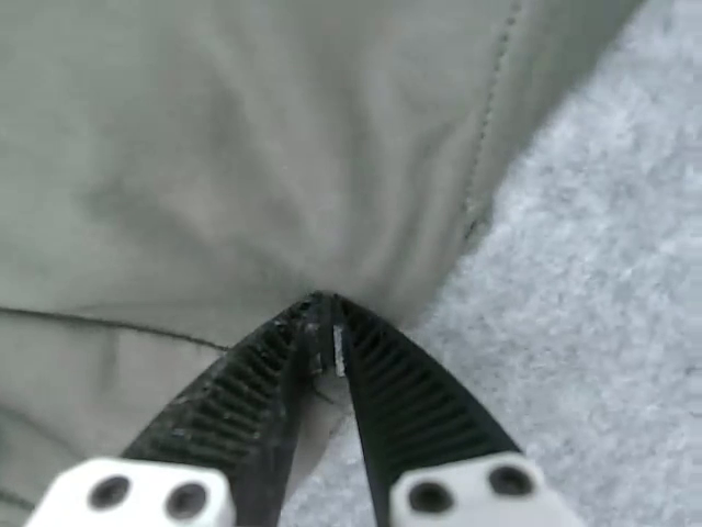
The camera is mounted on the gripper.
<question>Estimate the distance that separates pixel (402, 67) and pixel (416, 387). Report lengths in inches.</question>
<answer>2.7 inches</answer>
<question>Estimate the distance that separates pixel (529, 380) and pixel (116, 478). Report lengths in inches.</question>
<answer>4.2 inches</answer>
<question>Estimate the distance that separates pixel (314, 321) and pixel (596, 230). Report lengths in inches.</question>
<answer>2.9 inches</answer>
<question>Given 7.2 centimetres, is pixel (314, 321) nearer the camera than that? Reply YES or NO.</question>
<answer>NO</answer>
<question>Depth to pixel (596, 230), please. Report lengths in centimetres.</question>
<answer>12.5 centimetres</answer>
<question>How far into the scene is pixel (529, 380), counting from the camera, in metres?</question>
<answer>0.138 metres</answer>
